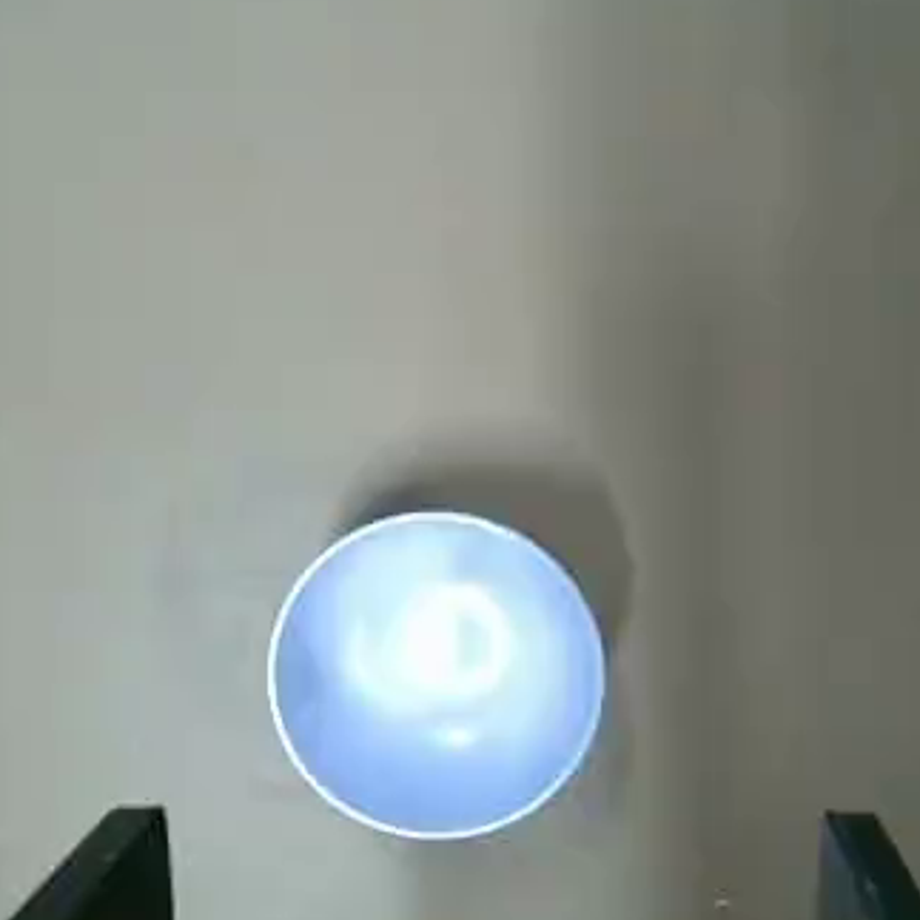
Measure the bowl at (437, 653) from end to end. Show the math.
Actual size ≈ 14.1 cm
Edge pixels: (269, 676), (605, 676)
Size in pixels = 605 - 269 = 336 px
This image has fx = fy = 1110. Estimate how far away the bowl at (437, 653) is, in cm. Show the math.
Distance = focal length * actual size / size in pixels = 1110 * 14.1 / 336 = 46.6 cm
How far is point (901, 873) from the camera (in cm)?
12.0
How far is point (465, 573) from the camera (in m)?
0.49
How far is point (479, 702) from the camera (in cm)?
49.9
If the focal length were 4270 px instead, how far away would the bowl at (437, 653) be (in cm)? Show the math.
Distance = focal length * actual size / size in pixels = 4270 * 14.1 / 336 = 179.2 cm
